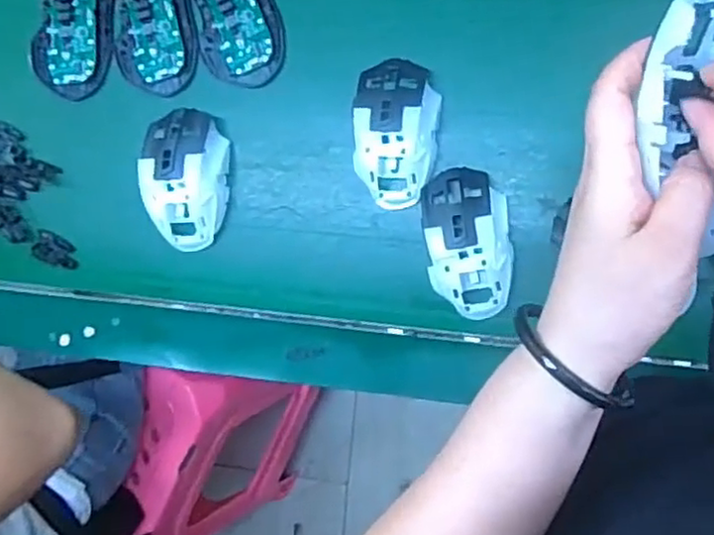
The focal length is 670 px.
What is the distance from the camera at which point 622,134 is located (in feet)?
0.858

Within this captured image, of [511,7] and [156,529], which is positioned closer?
[511,7]

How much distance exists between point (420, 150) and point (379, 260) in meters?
0.100

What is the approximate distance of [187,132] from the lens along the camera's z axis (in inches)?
22.46

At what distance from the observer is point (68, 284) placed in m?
0.633

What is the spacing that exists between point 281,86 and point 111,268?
0.218 metres

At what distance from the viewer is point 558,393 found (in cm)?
27.2

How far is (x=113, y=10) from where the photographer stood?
0.604 metres

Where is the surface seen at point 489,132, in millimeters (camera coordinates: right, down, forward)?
(107, -109, 525)

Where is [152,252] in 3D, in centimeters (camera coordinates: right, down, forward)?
(-17.2, -1.6, 60.4)

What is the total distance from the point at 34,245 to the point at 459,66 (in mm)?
398

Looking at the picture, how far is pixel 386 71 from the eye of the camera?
0.523 m

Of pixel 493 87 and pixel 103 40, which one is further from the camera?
pixel 103 40

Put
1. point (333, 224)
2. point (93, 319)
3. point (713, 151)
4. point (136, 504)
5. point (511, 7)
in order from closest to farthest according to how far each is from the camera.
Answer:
1. point (713, 151)
2. point (511, 7)
3. point (333, 224)
4. point (93, 319)
5. point (136, 504)

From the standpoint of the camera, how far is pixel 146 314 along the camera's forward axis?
616mm

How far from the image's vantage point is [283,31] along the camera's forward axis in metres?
0.566

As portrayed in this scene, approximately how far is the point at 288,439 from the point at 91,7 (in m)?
0.824

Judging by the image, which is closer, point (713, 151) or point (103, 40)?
point (713, 151)

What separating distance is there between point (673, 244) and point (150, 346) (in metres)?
0.480

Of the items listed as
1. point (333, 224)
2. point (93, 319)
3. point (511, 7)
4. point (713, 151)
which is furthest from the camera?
point (93, 319)

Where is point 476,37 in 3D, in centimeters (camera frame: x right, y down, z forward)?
(9.7, -18.7, 52.2)

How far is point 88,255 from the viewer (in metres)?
0.625

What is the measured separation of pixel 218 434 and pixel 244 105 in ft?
1.819
